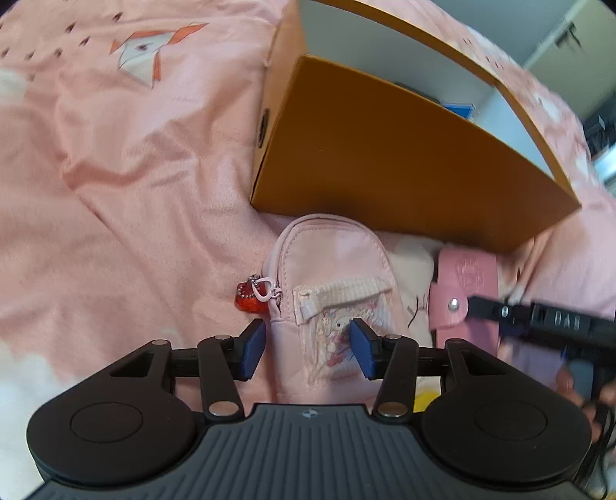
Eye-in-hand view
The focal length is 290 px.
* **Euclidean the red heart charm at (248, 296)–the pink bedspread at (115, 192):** 4.7 inches
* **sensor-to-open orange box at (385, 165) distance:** 6.1 inches
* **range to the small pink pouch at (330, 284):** 5.9 inches
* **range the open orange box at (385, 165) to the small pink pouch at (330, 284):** 3.0 inches
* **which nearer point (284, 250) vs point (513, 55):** Point (284, 250)
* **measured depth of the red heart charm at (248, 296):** 6.4 inches
